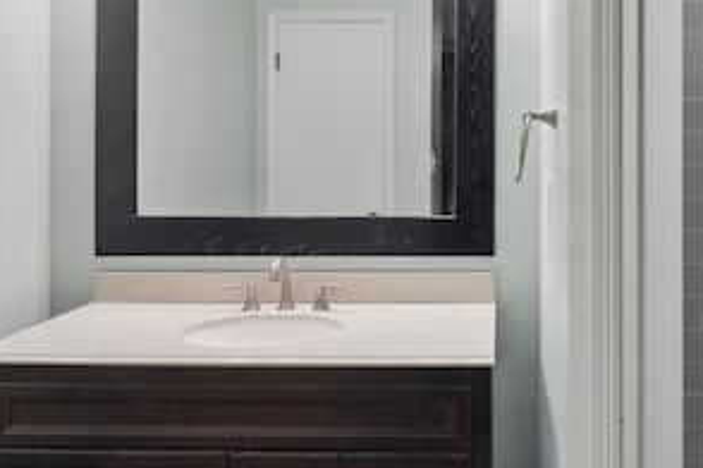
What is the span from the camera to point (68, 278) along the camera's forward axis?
2.34 meters

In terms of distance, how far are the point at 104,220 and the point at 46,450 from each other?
0.71m

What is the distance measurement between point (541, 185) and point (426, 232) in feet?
1.16

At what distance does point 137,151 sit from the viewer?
2.25 metres

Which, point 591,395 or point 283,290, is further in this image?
point 283,290

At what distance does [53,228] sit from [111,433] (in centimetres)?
79

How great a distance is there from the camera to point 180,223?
225 centimetres

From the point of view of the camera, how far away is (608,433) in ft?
3.69

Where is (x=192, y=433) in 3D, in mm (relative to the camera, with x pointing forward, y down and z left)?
(1717, 401, 311)

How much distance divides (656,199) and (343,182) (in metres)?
1.19

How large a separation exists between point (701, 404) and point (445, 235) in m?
0.86

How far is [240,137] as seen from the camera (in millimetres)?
2189

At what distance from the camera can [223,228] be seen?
2.22m

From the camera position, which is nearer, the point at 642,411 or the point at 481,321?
the point at 642,411

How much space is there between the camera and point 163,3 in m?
2.19

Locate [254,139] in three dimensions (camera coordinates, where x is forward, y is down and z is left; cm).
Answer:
(218, -27, 26)

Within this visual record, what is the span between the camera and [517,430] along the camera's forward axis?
7.10 feet

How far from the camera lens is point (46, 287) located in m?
2.34

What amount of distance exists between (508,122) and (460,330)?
1.97 ft

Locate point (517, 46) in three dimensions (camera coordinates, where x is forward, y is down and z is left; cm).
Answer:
(201, -52, -46)

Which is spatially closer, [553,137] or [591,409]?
[591,409]

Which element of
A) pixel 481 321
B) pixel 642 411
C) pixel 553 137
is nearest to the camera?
pixel 642 411

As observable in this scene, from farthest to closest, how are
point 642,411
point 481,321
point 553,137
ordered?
point 481,321, point 553,137, point 642,411
